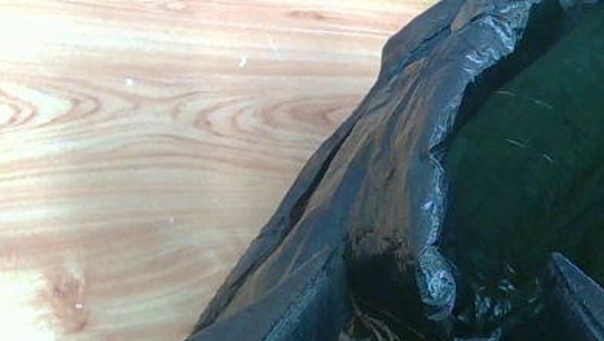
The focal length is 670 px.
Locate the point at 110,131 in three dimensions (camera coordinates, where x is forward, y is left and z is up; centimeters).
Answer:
(37.1, 9.5, 2.0)

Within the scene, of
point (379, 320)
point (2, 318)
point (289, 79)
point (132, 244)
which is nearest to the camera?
point (379, 320)

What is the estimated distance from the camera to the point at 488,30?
0.437 feet

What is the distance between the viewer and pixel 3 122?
355mm

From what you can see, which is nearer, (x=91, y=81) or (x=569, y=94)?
(x=569, y=94)

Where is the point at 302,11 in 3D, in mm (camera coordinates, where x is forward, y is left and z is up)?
(433, -2, 101)

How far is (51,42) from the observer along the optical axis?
374 mm

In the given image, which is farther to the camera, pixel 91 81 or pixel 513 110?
pixel 91 81

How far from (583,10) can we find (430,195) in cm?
7.3

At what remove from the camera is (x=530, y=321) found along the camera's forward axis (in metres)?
0.328

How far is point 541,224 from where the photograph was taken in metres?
0.296

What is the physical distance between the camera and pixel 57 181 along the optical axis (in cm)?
35.5

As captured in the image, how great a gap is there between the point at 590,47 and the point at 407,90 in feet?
0.437

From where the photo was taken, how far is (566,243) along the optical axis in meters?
0.294

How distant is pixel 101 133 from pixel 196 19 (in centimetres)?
8.8

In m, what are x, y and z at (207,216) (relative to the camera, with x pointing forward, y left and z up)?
(0.375, 0.048, -0.025)

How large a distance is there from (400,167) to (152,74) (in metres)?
0.283

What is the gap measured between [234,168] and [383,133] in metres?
0.250

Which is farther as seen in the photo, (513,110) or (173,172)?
(173,172)

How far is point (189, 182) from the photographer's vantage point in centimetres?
37.7

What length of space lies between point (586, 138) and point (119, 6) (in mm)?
262

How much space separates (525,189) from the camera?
0.287 m

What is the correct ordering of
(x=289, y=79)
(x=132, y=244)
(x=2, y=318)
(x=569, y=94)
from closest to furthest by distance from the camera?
(x=569, y=94), (x=2, y=318), (x=132, y=244), (x=289, y=79)
